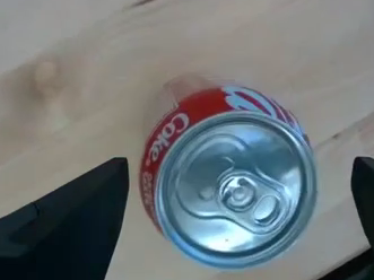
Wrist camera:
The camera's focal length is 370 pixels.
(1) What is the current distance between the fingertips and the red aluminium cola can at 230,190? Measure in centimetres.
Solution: 2.8 cm
